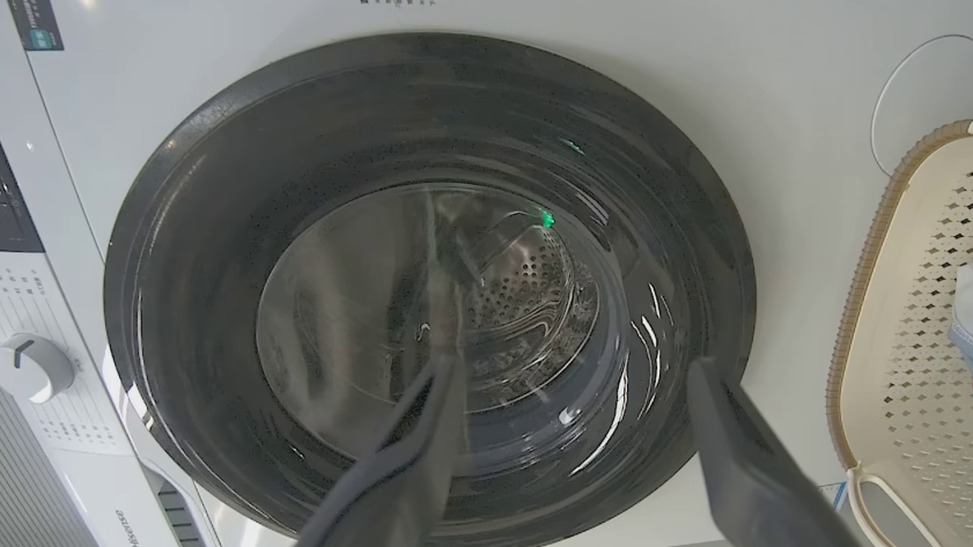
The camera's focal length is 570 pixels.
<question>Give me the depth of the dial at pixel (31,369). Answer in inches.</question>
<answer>15.9 inches.</answer>
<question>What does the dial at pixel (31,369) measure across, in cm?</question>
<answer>Around 5.3 centimetres across.</answer>
